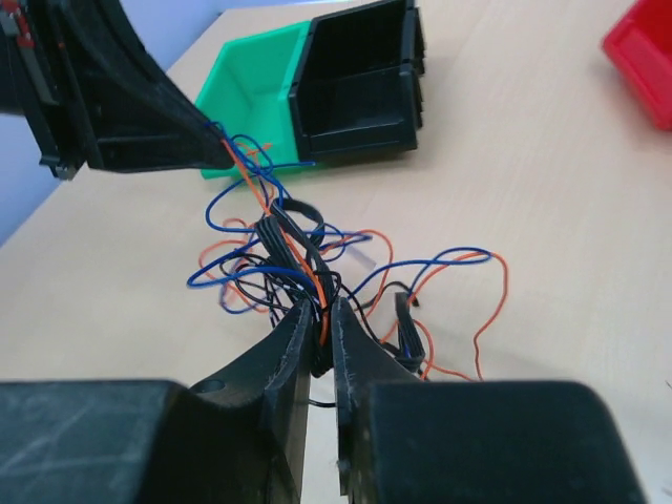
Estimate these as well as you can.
The range from the camera to the surface at (158, 251) is 45.6 centimetres.
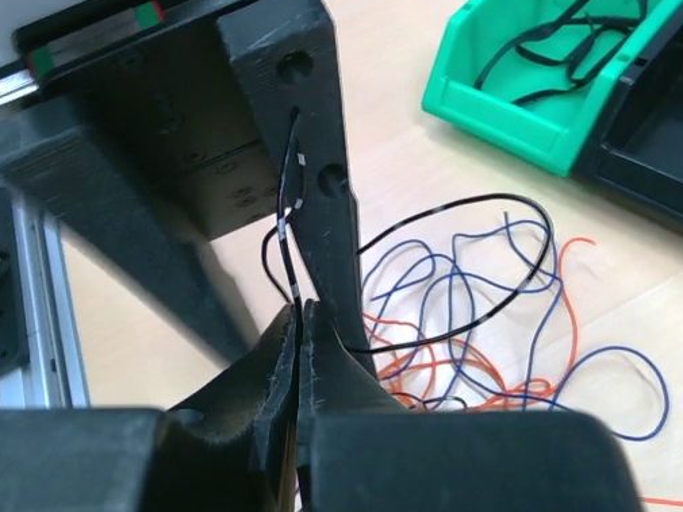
The range from the camera to the surface at (513, 297) is 34.5 centimetres.
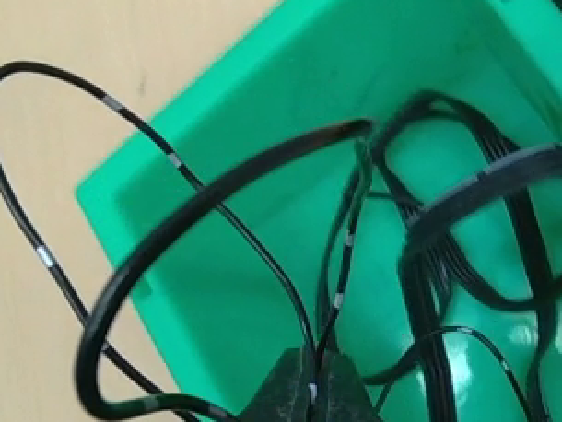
The range from the camera to the surface at (509, 207) is 20.9 centimetres.
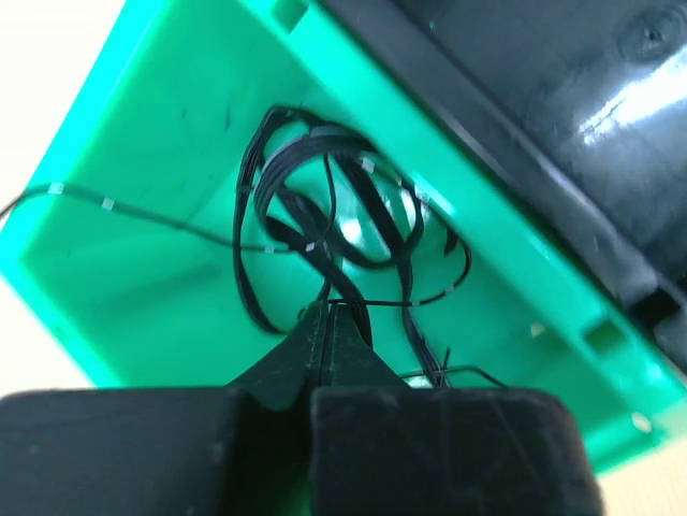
The range from the camera to the surface at (413, 341) is 16.9 centimetres.
